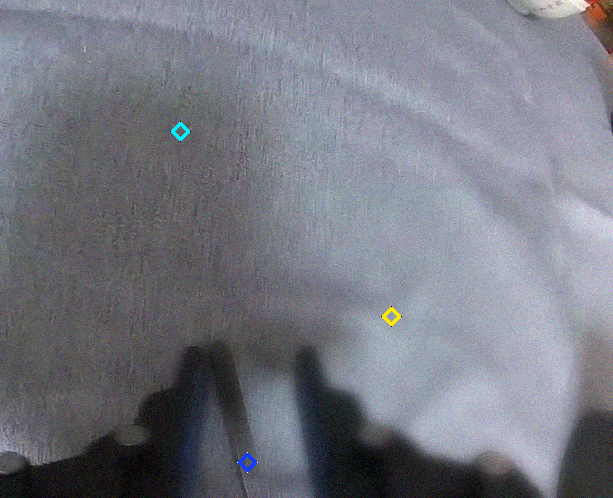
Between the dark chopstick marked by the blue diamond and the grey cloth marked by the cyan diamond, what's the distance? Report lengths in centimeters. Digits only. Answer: 11.9
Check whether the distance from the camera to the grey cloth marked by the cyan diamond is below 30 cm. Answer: yep
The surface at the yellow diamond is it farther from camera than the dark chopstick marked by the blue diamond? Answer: yep
